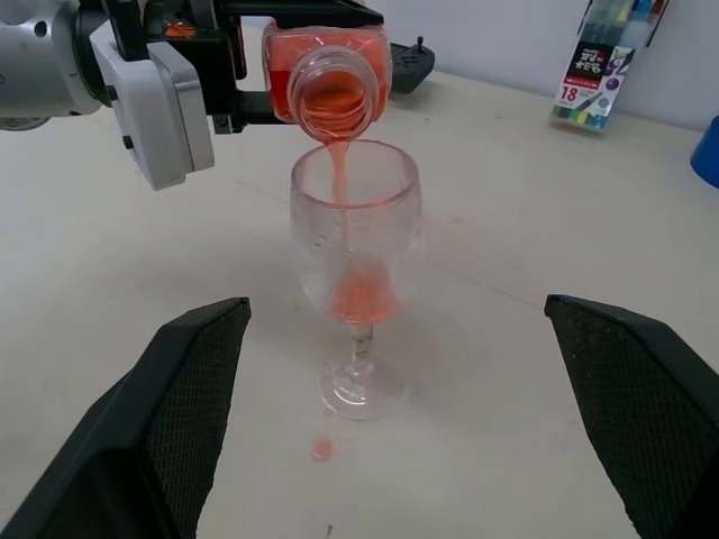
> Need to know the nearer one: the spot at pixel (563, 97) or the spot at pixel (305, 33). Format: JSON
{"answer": "spot at pixel (305, 33)"}
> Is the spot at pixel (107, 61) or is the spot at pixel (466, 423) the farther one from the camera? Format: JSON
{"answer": "spot at pixel (466, 423)"}
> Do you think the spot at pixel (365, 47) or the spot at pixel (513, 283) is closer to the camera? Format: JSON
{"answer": "spot at pixel (365, 47)"}
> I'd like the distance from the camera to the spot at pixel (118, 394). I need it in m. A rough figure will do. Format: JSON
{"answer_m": 0.06}
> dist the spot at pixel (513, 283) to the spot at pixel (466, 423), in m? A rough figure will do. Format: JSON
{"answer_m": 0.14}
